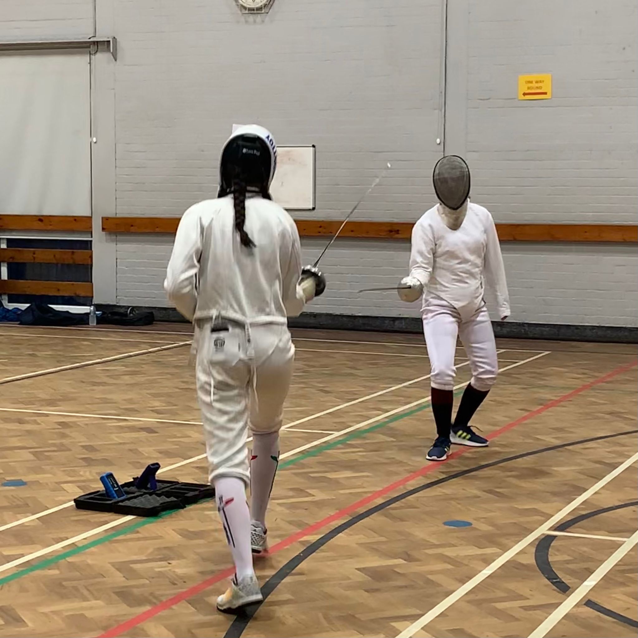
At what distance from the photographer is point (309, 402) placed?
265 inches

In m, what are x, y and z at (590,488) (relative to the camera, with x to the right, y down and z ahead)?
(1.17, 0.73, 4.62)

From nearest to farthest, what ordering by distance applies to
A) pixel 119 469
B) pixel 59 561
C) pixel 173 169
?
pixel 59 561 < pixel 119 469 < pixel 173 169

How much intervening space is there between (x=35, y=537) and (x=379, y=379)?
416 cm

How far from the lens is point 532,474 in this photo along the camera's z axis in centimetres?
488

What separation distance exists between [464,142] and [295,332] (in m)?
2.47

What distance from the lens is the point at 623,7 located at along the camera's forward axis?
9680 millimetres

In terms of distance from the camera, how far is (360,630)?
9.76 feet

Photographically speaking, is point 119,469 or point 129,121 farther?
point 129,121

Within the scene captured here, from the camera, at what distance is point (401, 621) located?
9.99 ft

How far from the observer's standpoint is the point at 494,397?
6.98m

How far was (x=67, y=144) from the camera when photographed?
1155 centimetres

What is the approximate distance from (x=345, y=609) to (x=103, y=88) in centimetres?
918

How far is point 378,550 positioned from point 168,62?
8.33 metres

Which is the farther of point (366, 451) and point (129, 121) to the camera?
point (129, 121)

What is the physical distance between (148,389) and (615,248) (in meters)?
4.88

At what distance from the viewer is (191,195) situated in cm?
1118

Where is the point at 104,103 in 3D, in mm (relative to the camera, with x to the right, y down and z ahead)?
(-2279, -2282, 11383)

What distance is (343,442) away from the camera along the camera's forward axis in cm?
557

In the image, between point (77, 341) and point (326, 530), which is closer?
point (326, 530)

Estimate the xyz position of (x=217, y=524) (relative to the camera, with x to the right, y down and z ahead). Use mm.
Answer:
(-382, 777, 4059)

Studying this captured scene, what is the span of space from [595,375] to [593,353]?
4.30 feet

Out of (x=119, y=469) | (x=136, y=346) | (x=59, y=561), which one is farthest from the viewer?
(x=136, y=346)
